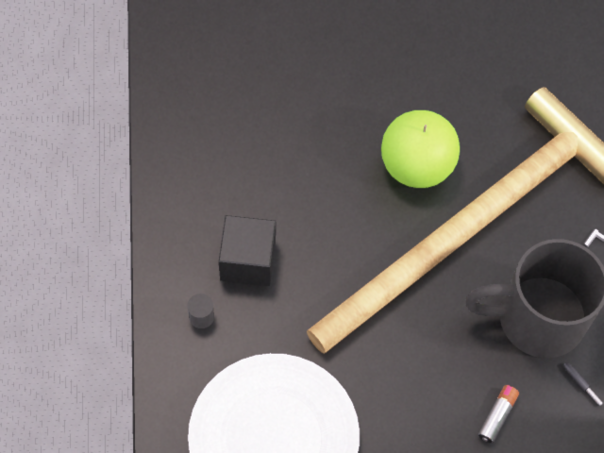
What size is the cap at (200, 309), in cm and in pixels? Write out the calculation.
Physical span ≈ 3.0 cm
Edge pixels: (198, 293), (203, 327)
Span in pixels = sqrt((203 - 198)^2 + (327 - 293)^2) = 34 px
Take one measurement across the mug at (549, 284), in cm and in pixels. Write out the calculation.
Physical span ≈ 10.5 cm
Edge pixels: (508, 338), (581, 245)
Span in pixels = sqrt((581 - 508)^2 + (338 - 245)^2) = 118 px
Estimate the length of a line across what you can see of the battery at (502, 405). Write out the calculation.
Physical span ≈ 5.2 cm
Edge pixels: (484, 439), (512, 387)
Span in pixels = sqrt((512 - 484)^2 + (439 - 387)^2) = 59 px
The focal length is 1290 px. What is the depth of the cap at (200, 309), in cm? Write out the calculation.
Distance = focal length * physical span / span in pixels = 1290 * 3.0 / 34 = 113.8 cm
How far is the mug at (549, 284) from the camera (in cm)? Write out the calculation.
Distance = focal length * physical span / span in pixels = 1290 * 10.5 / 118 = 114.8 cm
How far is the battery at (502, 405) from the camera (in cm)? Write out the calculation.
Distance = focal length * physical span / span in pixels = 1290 * 5.2 / 59 = 113.7 cm
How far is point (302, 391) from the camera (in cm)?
109.3
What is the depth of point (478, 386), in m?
1.107
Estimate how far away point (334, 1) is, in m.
1.273
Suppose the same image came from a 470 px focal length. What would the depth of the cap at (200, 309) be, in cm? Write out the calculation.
Distance = focal length * physical span / span in pixels = 470 * 3.0 / 34 = 41.5 cm
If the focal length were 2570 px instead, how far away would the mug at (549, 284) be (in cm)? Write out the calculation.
Distance = focal length * physical span / span in pixels = 2570 * 10.5 / 118 = 228.7 cm
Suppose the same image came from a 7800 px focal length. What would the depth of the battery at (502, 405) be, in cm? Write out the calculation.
Distance = focal length * physical span / span in pixels = 7800 * 5.2 / 59 = 687.5 cm
